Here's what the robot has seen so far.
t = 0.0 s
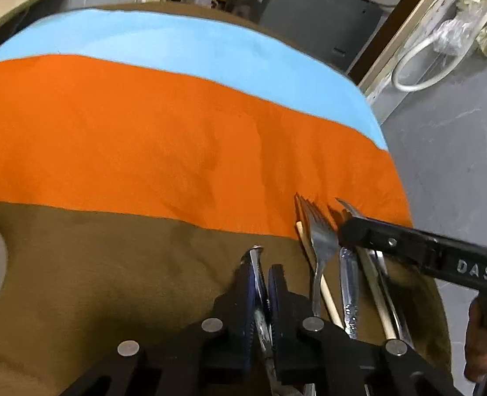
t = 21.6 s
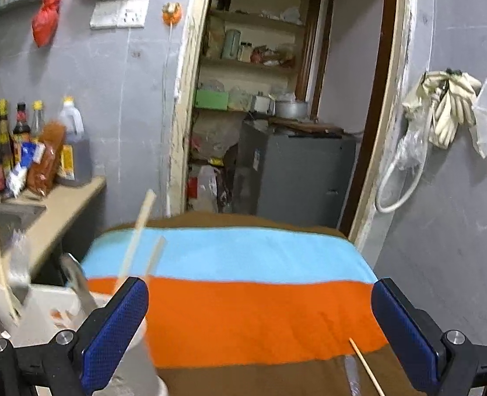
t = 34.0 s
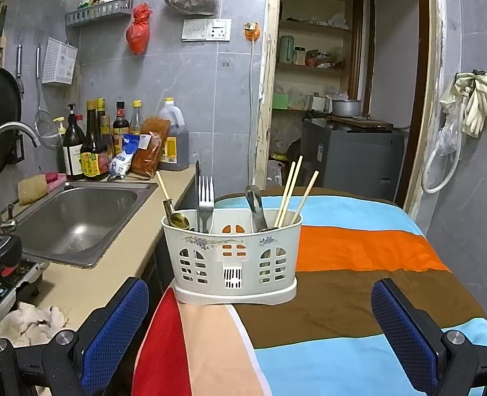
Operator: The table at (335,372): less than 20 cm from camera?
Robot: No
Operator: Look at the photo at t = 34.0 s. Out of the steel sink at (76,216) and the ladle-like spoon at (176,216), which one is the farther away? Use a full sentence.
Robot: Between the steel sink at (76,216) and the ladle-like spoon at (176,216), the object deeper in the scene is the steel sink.
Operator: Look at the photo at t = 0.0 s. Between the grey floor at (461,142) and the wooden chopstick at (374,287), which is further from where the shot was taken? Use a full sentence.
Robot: Of the wooden chopstick at (374,287) and the grey floor at (461,142), the camera is farther from the grey floor.
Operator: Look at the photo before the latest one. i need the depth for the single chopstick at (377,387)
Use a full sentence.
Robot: From where the picture was taken, the single chopstick at (377,387) is about 23.8 cm away.
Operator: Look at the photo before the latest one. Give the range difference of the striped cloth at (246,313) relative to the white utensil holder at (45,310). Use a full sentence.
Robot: Subtracting the depth of the white utensil holder at (45,310) from that of the striped cloth at (246,313) gives 15.8 cm.
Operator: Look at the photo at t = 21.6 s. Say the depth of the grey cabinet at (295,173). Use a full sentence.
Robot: The camera is separated from the grey cabinet at (295,173) by 125.9 cm.
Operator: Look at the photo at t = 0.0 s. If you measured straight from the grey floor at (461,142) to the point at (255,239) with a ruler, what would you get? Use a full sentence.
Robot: The grey floor at (461,142) and the point at (255,239) are 72.2 cm apart.
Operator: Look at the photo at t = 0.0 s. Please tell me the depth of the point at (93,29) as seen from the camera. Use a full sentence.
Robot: The camera sees the point at (93,29) at a depth of 22.4 cm.
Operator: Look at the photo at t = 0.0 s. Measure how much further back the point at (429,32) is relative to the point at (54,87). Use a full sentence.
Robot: Behind the point at (54,87), at a greater camera distance, sits the point at (429,32), by 38.9 cm.
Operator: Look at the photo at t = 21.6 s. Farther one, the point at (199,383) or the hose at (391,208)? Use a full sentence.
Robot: When the point at (199,383) and the hose at (391,208) are compared by camera distance, the farther is the hose at (391,208).
